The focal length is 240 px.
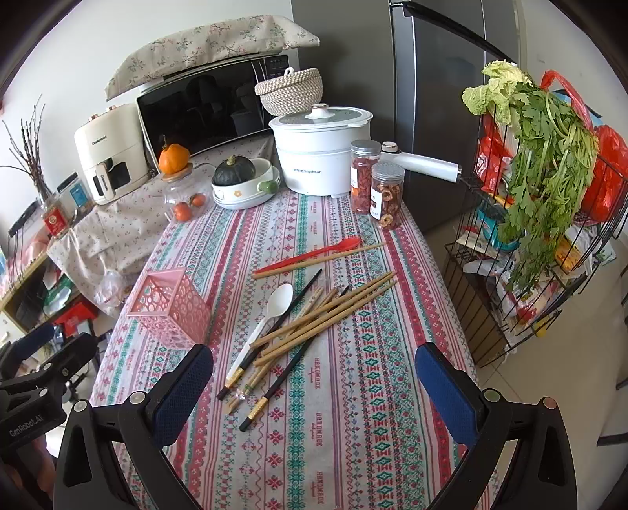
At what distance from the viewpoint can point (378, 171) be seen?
0.37 metres

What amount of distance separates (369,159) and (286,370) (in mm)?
371

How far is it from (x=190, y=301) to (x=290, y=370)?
0.16 meters

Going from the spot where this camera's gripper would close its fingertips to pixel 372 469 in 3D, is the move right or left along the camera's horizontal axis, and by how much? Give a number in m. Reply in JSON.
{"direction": "right", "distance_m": 0.059}

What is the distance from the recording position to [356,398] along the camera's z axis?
0.825ft

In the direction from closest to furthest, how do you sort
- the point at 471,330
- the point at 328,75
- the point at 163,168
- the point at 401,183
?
the point at 401,183
the point at 163,168
the point at 471,330
the point at 328,75

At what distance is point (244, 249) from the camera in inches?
17.71

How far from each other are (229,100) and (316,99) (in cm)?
25.8

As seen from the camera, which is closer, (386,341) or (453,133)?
(386,341)

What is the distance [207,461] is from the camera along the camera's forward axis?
0.664ft

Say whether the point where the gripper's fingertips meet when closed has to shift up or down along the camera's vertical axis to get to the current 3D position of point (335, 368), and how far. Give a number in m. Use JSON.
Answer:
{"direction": "down", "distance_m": 0.077}

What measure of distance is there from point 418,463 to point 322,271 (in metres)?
0.31

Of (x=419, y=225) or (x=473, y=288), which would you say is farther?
(x=419, y=225)

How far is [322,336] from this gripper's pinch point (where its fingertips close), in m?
0.19

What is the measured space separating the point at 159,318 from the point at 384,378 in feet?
0.92

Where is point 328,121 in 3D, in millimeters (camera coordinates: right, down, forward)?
(27, -322, 429)

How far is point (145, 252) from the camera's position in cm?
66.2

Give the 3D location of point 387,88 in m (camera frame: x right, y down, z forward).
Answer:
(0.196, -0.512, 0.493)

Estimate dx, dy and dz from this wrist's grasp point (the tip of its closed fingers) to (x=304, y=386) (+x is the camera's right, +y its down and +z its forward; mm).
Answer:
(-14, 96, 140)

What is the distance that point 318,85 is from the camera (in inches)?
17.92

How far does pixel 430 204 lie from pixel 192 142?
792 millimetres

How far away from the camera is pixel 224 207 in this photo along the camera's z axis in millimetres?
538

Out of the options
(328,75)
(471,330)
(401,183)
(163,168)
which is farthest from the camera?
(328,75)

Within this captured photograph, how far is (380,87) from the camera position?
510mm

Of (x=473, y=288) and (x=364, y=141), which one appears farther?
(x=473, y=288)

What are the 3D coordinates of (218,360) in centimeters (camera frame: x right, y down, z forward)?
(-13.4, 11.6, 30.1)

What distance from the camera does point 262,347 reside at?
0.31 metres
